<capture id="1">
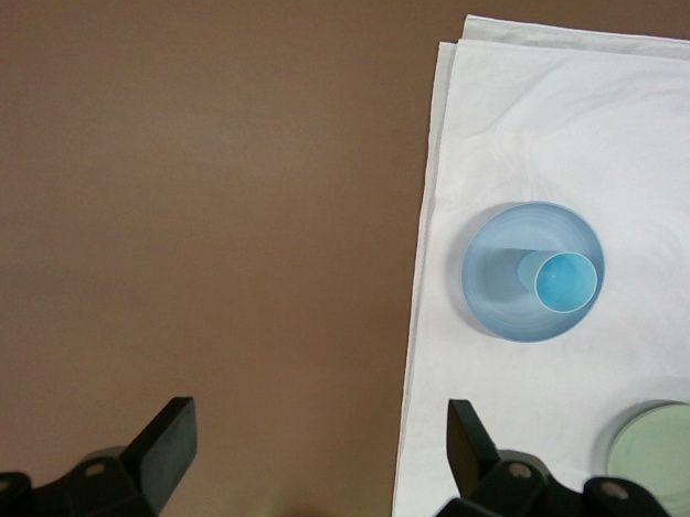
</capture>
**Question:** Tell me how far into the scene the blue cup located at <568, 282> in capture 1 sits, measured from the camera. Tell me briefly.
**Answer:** Its depth is about 54.3 cm.

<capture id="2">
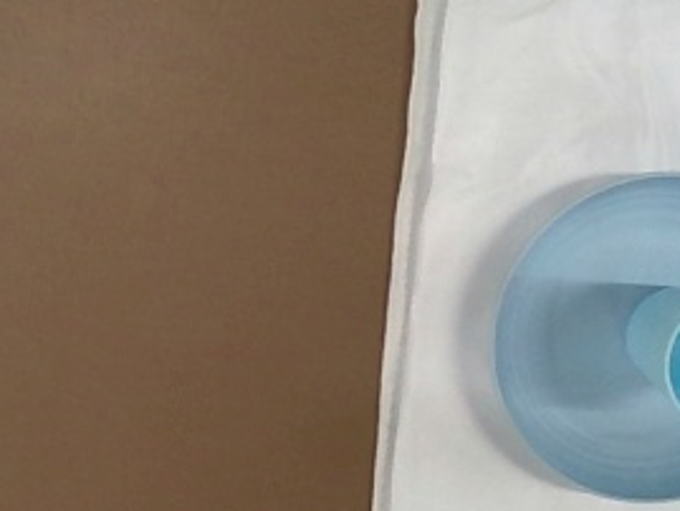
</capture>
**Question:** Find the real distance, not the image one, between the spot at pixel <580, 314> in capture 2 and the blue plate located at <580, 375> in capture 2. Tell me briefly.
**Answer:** roughly 3.7 cm

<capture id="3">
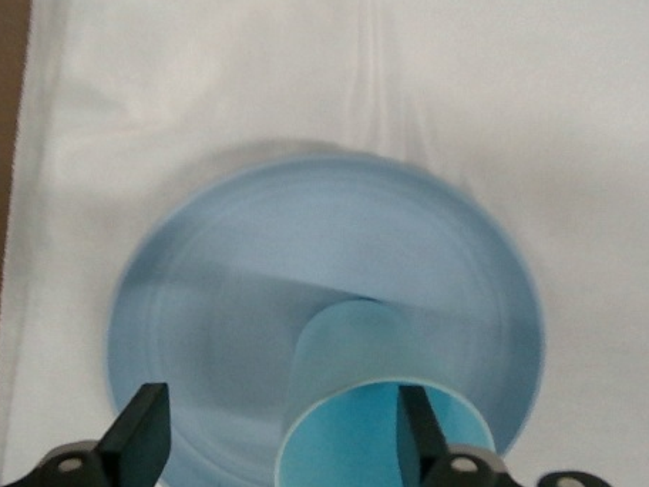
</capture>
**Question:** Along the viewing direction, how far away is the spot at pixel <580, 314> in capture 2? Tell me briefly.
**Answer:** Depth: 60.8 cm.

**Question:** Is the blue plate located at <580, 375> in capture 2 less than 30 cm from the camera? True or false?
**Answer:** False.

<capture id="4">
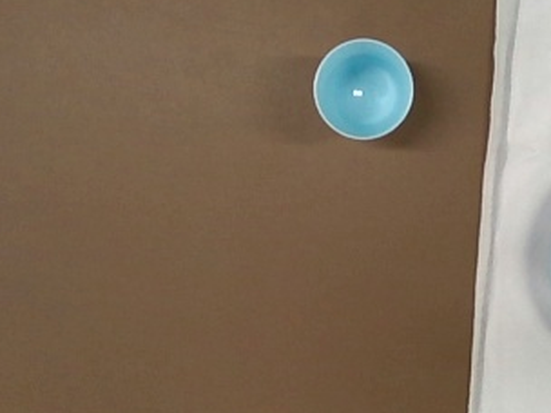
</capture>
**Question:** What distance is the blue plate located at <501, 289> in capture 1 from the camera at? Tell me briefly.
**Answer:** 60.6 cm or so.

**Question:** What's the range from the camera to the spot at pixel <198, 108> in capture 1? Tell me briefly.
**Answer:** That's 59.3 cm.

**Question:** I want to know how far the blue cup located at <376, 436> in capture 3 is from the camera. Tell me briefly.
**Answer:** Estimated at 23.1 cm.

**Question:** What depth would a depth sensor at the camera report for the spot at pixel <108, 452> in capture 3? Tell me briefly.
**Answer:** Somewhere near 12.1 cm.

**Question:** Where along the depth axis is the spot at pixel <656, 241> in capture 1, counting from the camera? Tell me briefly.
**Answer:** The camera is 59.5 cm from the spot at pixel <656, 241> in capture 1.

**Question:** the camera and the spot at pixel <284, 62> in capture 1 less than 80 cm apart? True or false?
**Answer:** True.

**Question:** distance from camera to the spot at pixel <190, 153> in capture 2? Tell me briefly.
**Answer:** The camera is 58.9 cm from the spot at pixel <190, 153> in capture 2.

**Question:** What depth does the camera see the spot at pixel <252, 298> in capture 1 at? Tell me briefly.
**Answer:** It's 63.2 cm away.

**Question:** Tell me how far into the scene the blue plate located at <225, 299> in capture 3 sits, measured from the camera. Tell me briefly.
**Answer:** Somewhere near 25.4 cm.

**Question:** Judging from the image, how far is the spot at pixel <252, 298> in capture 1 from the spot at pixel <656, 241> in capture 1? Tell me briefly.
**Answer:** Looks like 58.2 cm.

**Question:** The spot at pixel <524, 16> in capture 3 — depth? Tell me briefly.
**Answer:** Looks like 22.5 cm.

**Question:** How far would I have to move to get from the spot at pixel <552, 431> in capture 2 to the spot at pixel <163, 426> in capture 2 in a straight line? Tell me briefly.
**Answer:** About 24.0 cm apart.

